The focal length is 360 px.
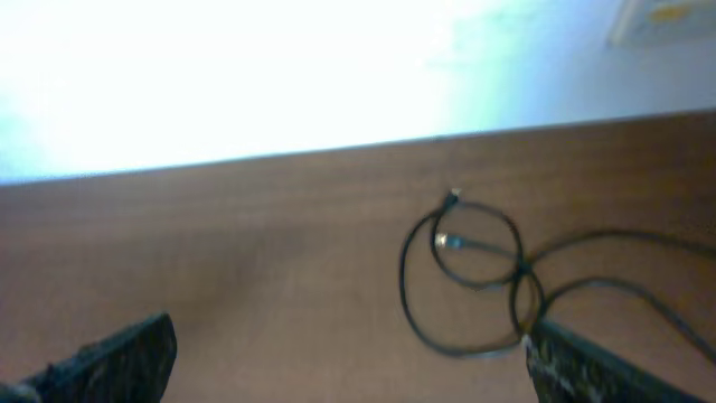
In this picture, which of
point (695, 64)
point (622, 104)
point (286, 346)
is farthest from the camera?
point (622, 104)

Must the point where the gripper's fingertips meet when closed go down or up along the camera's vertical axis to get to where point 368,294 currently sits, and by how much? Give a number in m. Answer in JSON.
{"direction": "down", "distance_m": 0.082}

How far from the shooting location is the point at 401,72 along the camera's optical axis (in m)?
0.508

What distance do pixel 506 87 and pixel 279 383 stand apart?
496 millimetres

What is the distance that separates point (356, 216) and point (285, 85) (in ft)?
0.711

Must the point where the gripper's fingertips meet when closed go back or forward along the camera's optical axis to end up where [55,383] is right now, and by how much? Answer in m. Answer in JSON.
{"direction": "back", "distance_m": 0.036}

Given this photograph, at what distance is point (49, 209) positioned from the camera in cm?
62.9

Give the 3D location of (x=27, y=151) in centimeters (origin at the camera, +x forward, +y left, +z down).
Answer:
(65.2, 59.4, -8.9)

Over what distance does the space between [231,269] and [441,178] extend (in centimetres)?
32.6

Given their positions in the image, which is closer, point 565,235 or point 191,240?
point 565,235

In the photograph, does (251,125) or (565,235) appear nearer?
(565,235)

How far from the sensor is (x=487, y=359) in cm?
38.8

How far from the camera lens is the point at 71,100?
553 millimetres

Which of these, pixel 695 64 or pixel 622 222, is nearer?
pixel 622 222

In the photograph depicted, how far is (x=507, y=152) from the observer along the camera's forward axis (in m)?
0.539

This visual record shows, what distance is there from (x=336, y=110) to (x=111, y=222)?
410mm

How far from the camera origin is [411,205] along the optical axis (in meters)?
0.515

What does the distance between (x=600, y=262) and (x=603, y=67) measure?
272 mm

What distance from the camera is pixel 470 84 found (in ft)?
1.722

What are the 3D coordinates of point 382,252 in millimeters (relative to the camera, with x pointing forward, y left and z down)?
(481, -36, 68)

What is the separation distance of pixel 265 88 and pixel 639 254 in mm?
531

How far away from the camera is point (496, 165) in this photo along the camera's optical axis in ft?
1.740

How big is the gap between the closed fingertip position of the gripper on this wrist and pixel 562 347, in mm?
49

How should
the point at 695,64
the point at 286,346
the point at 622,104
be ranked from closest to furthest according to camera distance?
1. the point at 286,346
2. the point at 695,64
3. the point at 622,104

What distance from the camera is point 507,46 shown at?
1.553 feet

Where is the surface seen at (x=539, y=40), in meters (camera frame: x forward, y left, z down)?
(0.465, -0.239, -0.206)

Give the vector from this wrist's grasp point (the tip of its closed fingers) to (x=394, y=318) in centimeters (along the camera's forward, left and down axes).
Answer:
(33.4, -4.7, 10.4)
